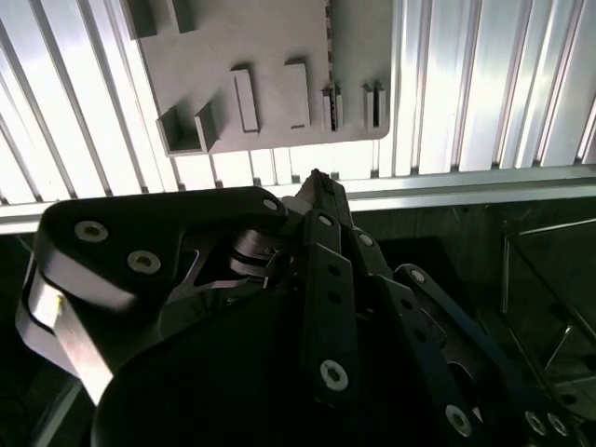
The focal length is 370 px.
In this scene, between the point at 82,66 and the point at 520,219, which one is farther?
the point at 520,219

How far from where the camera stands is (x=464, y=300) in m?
1.075

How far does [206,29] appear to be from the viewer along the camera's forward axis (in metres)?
0.301

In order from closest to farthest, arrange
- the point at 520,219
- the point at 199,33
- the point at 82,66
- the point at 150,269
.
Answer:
the point at 150,269 → the point at 199,33 → the point at 82,66 → the point at 520,219

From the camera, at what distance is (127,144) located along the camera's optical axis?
36.2 cm

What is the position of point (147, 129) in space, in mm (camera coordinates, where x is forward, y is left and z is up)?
(354, 144, 87)

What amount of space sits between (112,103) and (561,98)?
1.342ft

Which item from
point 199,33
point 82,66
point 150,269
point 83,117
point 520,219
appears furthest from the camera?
point 520,219

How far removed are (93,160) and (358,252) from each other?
0.346 m

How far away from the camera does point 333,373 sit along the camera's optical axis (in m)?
0.070

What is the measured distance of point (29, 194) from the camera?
0.394m

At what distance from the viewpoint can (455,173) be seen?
367 mm

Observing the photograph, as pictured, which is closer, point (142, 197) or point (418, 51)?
point (142, 197)

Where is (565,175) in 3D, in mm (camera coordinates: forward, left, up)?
(364, -268, 45)

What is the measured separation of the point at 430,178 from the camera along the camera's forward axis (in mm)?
370

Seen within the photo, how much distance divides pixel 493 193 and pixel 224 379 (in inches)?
15.02

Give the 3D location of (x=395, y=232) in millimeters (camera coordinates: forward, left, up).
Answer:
(1364, -363, -44)

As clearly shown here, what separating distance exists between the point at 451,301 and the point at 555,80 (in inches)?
12.07

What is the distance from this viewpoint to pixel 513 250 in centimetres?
129.2

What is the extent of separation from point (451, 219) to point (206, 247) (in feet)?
4.451

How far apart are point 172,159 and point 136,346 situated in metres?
0.323

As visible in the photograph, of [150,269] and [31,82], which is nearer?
[150,269]

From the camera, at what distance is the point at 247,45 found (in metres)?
0.306
